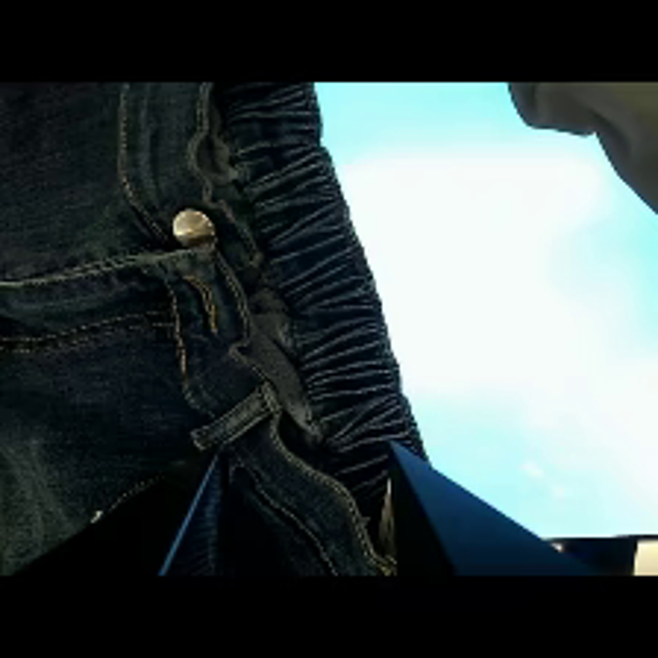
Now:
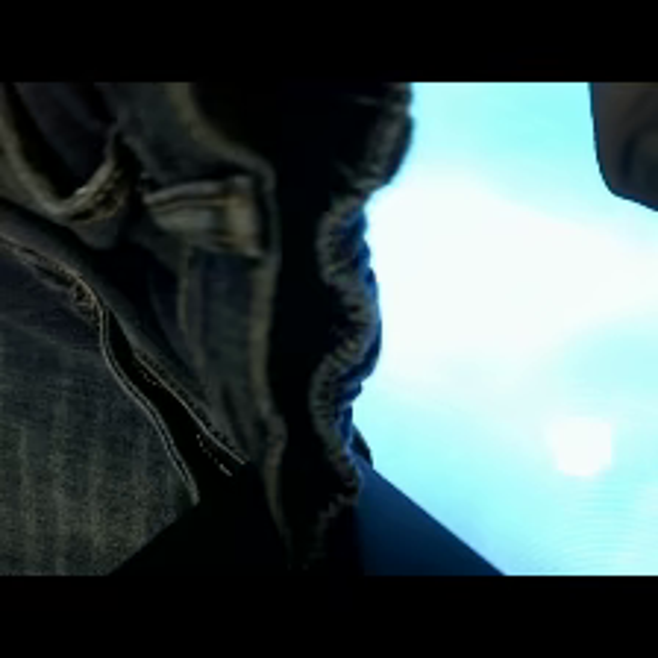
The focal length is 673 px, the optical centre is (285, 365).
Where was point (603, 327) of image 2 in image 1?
[558, 252]
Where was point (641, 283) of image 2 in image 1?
[575, 210]
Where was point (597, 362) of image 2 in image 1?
[562, 281]
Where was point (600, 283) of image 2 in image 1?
[545, 219]
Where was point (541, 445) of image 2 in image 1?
[540, 362]
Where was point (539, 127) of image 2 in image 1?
[467, 121]
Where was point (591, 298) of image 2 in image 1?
[542, 232]
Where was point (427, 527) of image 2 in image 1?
on the gripper
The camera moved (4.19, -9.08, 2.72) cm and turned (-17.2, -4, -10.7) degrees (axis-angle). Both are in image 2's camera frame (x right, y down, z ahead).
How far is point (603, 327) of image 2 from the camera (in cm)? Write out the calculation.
In image 1: (558, 252)
Lens distortion: small
Corrected for the turn = (558, 252) rotated by (17.2, 4, 10.7) degrees = (682, 87)
Shift in y = 87 - 327 = -240 px
Pixels from centre = 87 - 365 = -278 px
Depth = (focal length × move down - pixels from centre × move ahead) / shift = (673 × (-9.08) - (-278) × 2.72) / (-240) = (-6110.84 - (-756.16)) / (-240) = -5354.68 / (-240) = 22.3 cm
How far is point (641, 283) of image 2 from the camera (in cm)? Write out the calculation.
In image 1: (575, 210)
Lens distortion: small
Corrected for the turn = (575, 210) rotated by (17.2, 4, 10.7) degrees = (719, 39)
Shift in y = 39 - 283 = -244 px
Pixels from centre = 39 - 365 = -326 px
Depth = (focal length × move down - pixels from centre × move ahead) / shift = (673 × (-9.08) - (-326) × 2.72) / (-244) = (-6110.84 - (-886.72)) / (-244) = -5224.12 / (-244) = 21.4 cm
